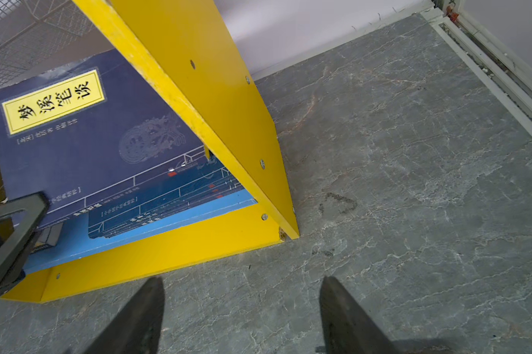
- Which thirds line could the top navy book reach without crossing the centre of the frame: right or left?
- Left.
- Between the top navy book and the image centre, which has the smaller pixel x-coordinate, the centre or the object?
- The object.
